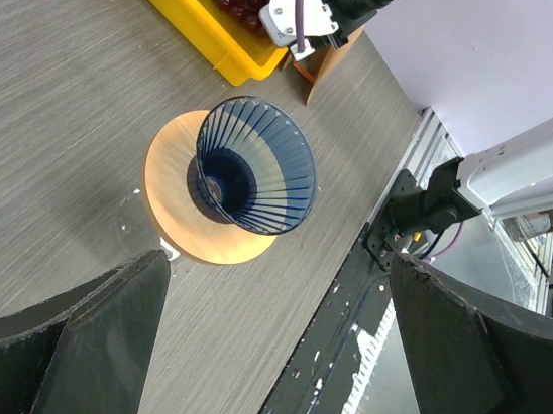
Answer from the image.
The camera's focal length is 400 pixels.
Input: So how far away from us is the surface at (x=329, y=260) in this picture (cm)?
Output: approximately 55.1 centimetres
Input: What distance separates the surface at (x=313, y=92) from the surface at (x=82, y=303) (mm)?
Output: approximately 568 millimetres
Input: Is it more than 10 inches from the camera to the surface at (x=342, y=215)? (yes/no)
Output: yes
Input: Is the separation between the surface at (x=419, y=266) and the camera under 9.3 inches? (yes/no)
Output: yes
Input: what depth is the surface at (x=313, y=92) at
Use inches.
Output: approximately 24.1 inches
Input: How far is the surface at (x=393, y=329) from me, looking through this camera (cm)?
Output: approximately 59.6 centimetres
